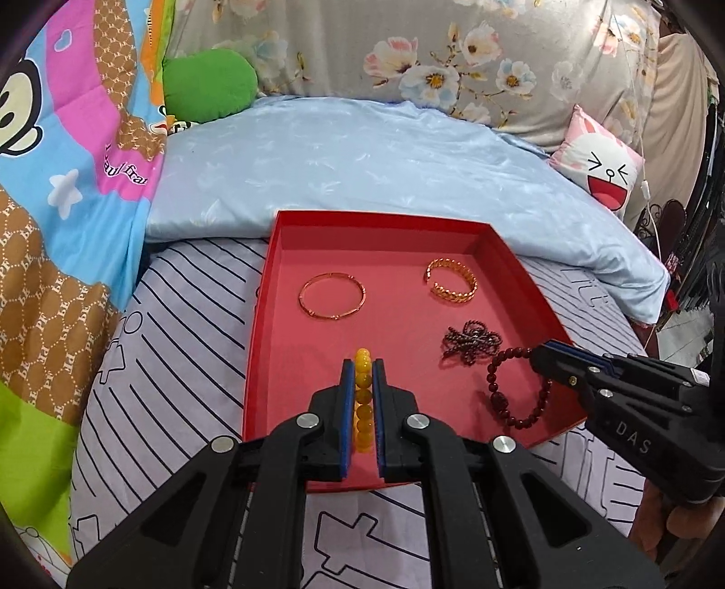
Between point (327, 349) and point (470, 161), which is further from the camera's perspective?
point (470, 161)

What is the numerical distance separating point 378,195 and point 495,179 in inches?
11.92

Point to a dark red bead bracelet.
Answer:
[503,410]

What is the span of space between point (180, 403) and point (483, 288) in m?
0.307

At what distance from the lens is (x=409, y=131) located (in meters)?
0.650

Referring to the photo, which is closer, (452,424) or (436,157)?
(452,424)

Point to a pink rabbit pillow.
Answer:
[597,167]

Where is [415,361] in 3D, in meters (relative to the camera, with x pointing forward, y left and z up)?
(0.214, -0.042, -0.053)

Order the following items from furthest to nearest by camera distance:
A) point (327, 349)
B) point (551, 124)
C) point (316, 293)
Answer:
1. point (551, 124)
2. point (316, 293)
3. point (327, 349)

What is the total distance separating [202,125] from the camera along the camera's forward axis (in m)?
0.562

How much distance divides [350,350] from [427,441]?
0.503 ft

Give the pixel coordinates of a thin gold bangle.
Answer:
[331,297]

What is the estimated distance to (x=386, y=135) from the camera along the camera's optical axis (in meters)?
0.563

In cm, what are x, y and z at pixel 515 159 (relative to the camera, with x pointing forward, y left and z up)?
(69.5, -47.4, 41.9)

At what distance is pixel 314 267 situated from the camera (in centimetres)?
27.4

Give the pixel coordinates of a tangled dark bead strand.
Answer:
[471, 341]

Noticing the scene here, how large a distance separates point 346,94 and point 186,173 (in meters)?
0.743

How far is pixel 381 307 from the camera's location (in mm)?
250

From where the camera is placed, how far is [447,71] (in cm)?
71.9

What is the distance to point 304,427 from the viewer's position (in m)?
0.070

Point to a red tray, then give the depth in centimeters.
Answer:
(258, 326), 16.8 centimeters

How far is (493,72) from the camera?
0.692 m

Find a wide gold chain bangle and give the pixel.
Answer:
(450, 281)
